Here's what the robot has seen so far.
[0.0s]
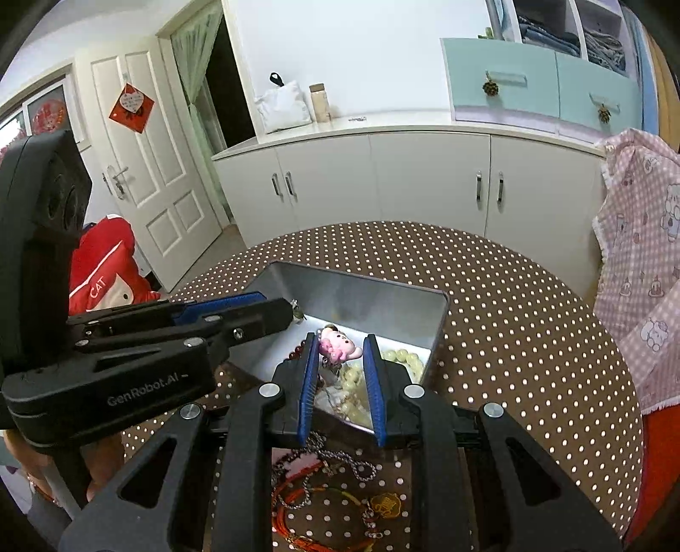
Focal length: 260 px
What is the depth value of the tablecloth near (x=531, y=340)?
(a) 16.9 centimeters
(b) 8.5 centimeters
a
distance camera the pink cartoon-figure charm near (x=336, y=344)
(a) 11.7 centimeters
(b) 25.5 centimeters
a
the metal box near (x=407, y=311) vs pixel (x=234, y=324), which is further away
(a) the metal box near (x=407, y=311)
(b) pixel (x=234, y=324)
a
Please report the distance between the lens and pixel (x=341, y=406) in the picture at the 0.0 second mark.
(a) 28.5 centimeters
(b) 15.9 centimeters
b
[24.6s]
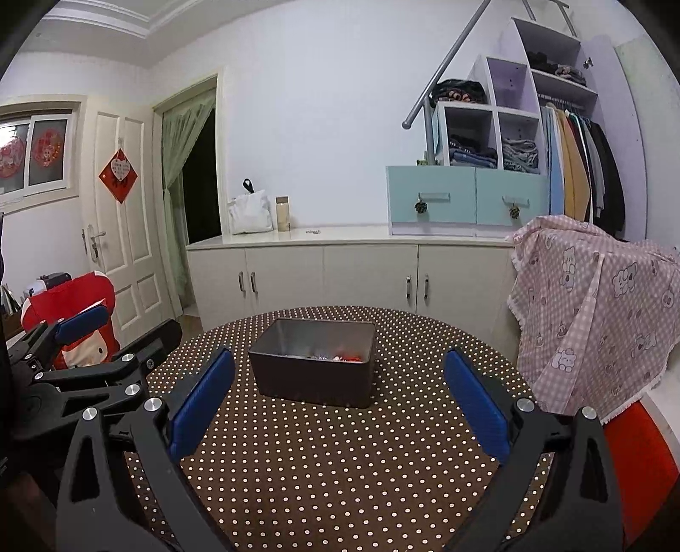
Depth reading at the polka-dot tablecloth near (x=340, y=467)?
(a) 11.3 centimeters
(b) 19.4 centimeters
b
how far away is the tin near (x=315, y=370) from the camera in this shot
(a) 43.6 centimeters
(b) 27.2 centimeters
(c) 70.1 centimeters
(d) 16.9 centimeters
b
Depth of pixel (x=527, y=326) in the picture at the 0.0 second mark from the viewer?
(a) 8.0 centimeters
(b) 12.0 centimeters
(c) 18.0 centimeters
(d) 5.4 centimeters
c
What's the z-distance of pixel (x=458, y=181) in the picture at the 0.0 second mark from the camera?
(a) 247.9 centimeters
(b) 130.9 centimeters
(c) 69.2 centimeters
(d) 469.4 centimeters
c
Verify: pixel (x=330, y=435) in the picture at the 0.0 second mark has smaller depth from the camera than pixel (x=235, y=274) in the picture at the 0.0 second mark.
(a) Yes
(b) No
a
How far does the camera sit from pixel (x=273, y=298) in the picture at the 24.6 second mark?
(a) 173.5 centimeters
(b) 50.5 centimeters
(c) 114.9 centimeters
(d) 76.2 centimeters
c
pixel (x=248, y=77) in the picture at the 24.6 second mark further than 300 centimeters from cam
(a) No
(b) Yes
a
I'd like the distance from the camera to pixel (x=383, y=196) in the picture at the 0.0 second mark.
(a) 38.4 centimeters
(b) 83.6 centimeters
b
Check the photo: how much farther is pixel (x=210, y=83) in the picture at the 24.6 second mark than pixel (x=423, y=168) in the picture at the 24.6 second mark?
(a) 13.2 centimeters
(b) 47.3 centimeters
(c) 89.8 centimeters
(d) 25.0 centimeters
b
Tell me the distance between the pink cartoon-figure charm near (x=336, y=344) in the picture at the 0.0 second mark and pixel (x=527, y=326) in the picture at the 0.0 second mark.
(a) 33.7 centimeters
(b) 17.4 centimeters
b
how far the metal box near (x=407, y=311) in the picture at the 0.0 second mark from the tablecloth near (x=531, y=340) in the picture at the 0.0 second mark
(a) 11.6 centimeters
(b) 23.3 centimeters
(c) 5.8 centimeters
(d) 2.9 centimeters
a
